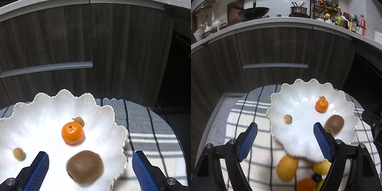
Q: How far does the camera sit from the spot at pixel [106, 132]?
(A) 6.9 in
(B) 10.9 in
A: B
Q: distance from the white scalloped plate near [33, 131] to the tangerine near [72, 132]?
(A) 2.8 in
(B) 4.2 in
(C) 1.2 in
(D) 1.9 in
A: B
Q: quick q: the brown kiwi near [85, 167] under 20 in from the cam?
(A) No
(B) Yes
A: B
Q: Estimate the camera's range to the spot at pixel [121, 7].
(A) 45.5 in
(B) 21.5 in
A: B
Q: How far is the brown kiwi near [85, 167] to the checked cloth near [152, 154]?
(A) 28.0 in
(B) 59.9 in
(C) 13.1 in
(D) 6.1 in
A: D
